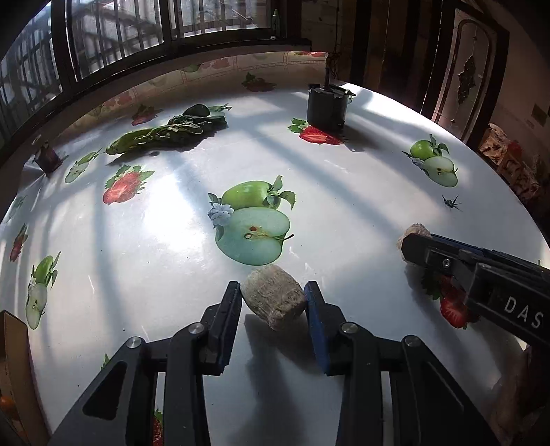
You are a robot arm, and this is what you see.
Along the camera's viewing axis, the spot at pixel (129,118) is 36 cm out.
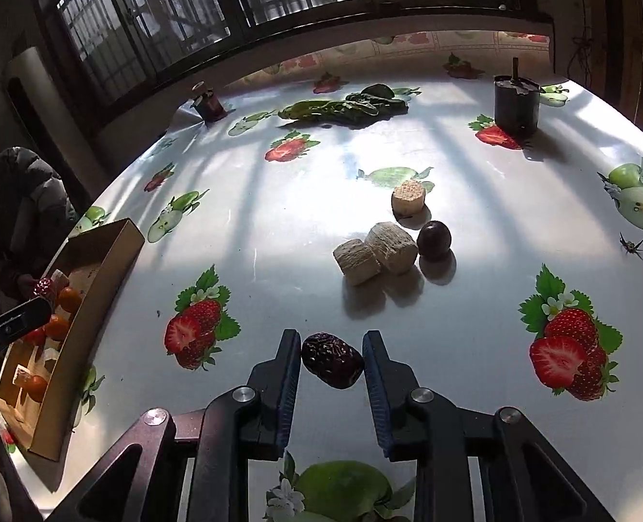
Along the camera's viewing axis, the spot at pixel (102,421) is 17 cm out.
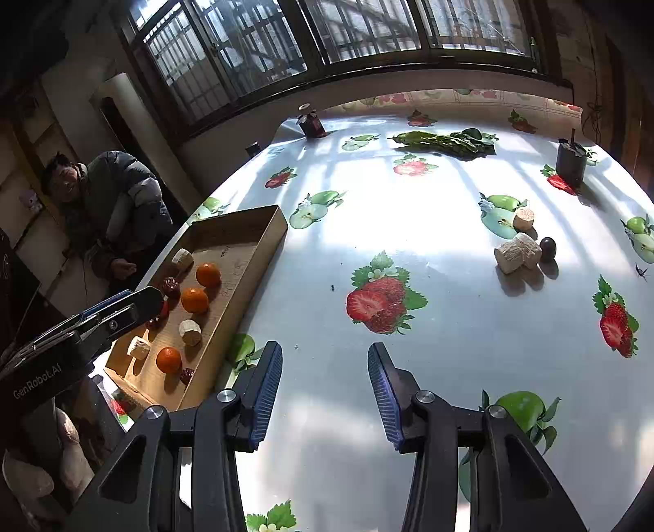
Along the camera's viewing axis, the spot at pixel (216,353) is 22 cm out.
